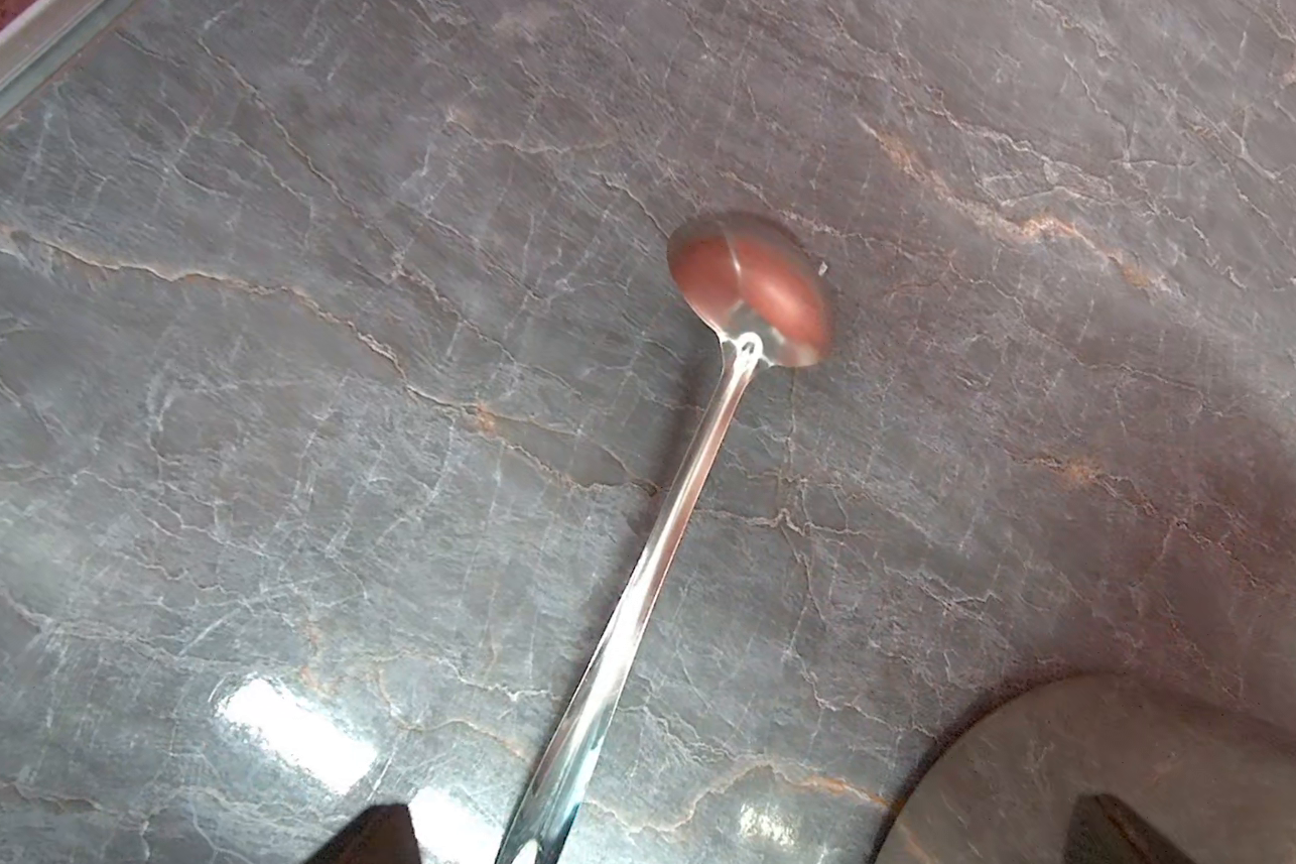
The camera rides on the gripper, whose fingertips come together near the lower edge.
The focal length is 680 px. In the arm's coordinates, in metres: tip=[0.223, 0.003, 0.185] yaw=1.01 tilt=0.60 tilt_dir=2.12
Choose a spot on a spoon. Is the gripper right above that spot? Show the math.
Spoon: pixel (649, 572)
Going straight down, the gripper lands at: (613, 620)
Offset right in the image ≈ 0.013 m
Offset up in the image ≈ 0.017 m
Image right, in the arm's axes = (cos(yaw), sin(yaw)) = (cos(1.01), sin(1.01)) = (0.532, 0.847)
Image up, in the arm's axes = (-sin(yaw), cos(yaw)) = (-0.847, 0.532)
Move = offset right × image right + offset up × image up = 0.013 × (0.532, 0.847) + 0.017 × (-0.847, 0.532) = (-0.007, 0.020) m
New position = tip + move = (0.223, 0.003) + (-0.007, 0.020) = (0.216, 0.023) m
Distance to move = √((-0.007)² + 0.020²) = 0.021 m
Lined up (within 0.02 m)? 0.021 ≥ 0.02, so no
